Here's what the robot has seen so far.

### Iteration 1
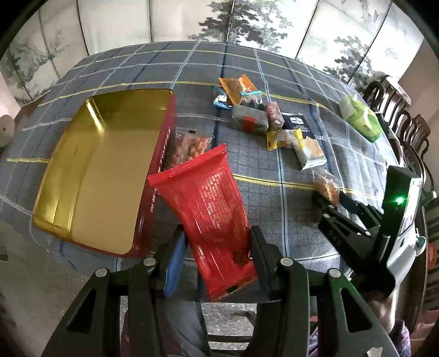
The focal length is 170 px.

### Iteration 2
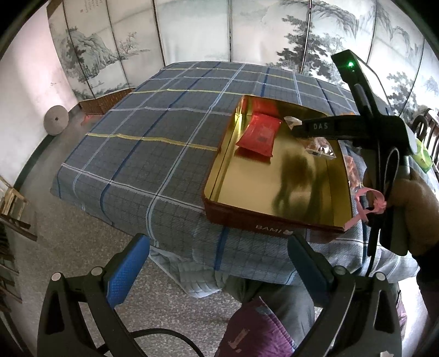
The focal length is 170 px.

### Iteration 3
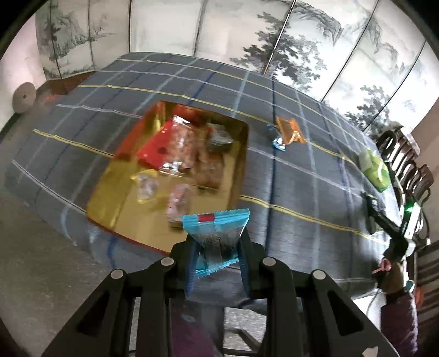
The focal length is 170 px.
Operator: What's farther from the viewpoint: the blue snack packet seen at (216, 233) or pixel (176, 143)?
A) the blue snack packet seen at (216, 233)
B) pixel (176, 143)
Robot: B) pixel (176, 143)
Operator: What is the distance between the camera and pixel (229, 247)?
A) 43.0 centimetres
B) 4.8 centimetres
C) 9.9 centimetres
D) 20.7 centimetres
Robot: C) 9.9 centimetres
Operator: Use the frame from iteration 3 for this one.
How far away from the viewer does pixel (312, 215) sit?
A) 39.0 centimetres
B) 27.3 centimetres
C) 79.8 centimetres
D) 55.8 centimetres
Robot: B) 27.3 centimetres
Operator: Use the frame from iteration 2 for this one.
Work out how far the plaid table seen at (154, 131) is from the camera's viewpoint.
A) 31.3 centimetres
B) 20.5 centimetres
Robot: A) 31.3 centimetres
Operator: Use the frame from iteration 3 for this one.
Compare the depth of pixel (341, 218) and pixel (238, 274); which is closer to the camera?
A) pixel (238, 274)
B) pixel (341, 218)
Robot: A) pixel (238, 274)
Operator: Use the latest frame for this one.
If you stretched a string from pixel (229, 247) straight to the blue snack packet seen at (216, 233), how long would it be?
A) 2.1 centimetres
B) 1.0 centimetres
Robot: A) 2.1 centimetres
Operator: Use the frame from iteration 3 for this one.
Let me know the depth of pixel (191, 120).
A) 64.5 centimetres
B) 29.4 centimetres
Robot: B) 29.4 centimetres
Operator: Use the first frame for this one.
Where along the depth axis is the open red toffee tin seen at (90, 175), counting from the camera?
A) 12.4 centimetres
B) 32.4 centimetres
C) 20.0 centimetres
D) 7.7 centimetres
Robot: C) 20.0 centimetres
